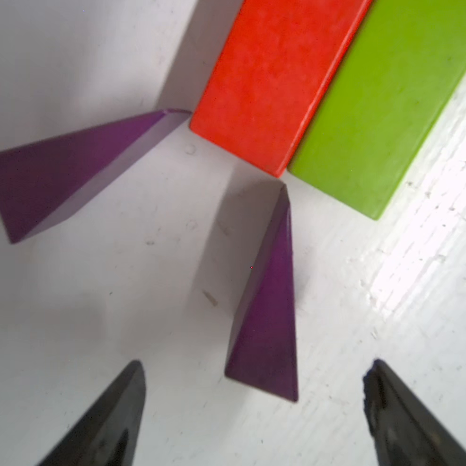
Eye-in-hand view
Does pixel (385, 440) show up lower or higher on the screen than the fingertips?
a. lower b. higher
a.
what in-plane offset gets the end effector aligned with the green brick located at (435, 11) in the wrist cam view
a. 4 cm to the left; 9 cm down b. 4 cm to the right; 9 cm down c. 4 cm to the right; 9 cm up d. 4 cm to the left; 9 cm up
c.
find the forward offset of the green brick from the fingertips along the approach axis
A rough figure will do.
3 cm.
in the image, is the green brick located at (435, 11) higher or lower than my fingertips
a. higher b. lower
a.
